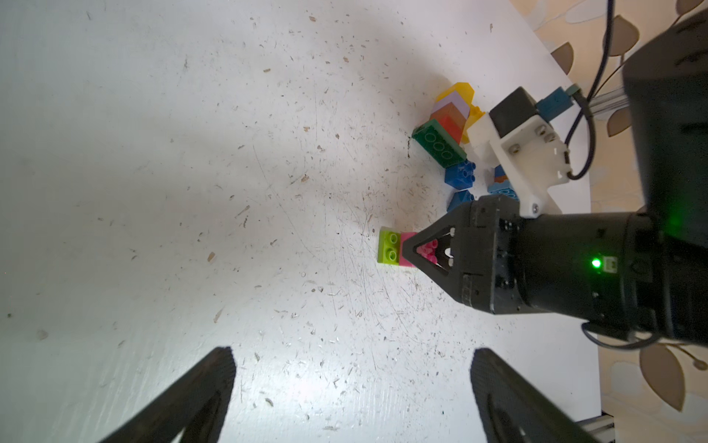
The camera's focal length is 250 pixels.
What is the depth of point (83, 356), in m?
0.138
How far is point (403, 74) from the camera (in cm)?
30.0
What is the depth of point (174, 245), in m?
0.165
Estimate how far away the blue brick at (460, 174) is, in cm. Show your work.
Real size ~ 3.5 cm
Opposite edges: (445, 173), (473, 175)
Apparent size = sqrt((473 - 445)**2 + (175 - 173)**2) = 28 px
Distance from the camera = focal length * real size / apparent size = 250 * 3.5 / 28 = 31.2 cm
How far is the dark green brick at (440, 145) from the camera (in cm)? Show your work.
Real size ~ 6.7 cm
Opposite edges: (420, 125), (458, 163)
Apparent size = sqrt((458 - 420)**2 + (163 - 125)**2) = 54 px
Distance from the camera = focal length * real size / apparent size = 250 * 6.7 / 54 = 31.0 cm
